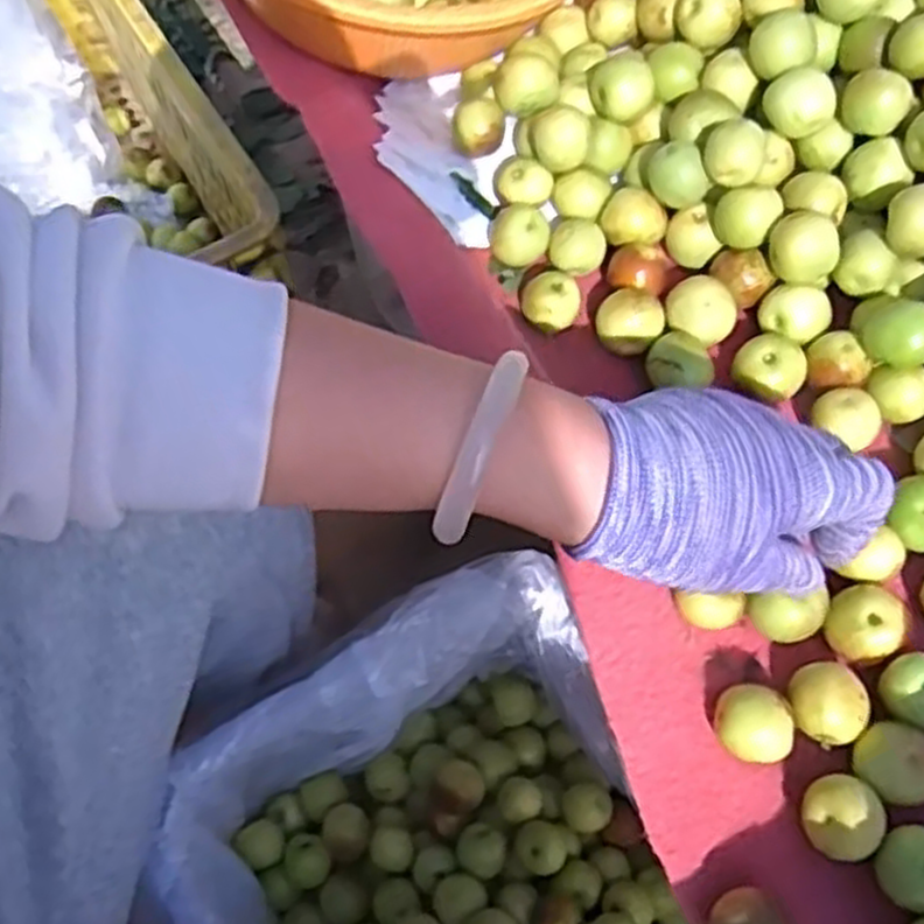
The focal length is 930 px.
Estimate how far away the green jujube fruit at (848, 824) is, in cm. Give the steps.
Edges: (843, 773), (843, 862)
Real size ≈ 3.6 cm
Apparent size = 862 - 773 = 89 px
Depth = focal length · real size / apparent size = 930 · 3.6 / 89 = 37.6 cm
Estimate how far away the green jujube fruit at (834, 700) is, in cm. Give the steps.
Edges: (828, 661), (828, 749)
Real size ≈ 3.7 cm
Apparent size = 749 - 661 = 88 px
Depth = focal length · real size / apparent size = 930 · 3.7 / 88 = 39.1 cm
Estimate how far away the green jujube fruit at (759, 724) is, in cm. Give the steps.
Edges: (713, 725), (795, 725)
Real size ≈ 3.5 cm
Apparent size = 795 - 713 = 82 px
Depth = focal length · real size / apparent size = 930 · 3.5 / 82 = 39.7 cm
